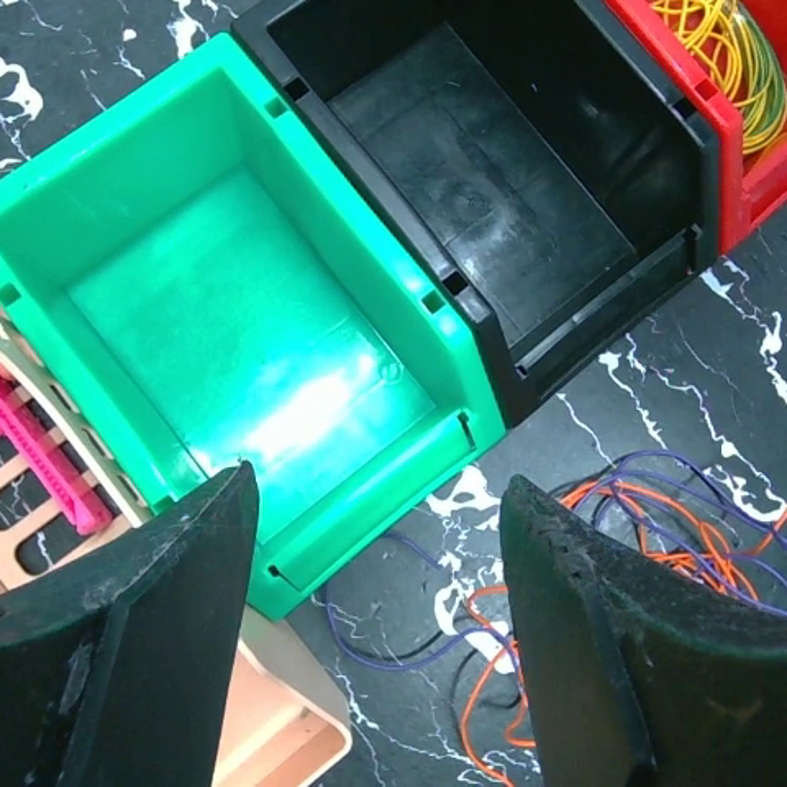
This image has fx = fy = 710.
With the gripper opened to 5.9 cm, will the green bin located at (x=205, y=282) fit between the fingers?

no

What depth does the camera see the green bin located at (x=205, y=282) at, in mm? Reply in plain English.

The z-distance from the camera to the green bin located at (x=205, y=282) is 317 mm.

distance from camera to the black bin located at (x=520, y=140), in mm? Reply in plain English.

The z-distance from the camera to the black bin located at (x=520, y=140) is 335 mm.

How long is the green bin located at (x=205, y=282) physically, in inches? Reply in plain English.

Physically, the green bin located at (x=205, y=282) is about 7.1 in in length.

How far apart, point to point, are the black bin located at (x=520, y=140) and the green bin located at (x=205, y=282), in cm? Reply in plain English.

As the crow flies, the black bin located at (x=520, y=140) to the green bin located at (x=205, y=282) is 16.2 cm.

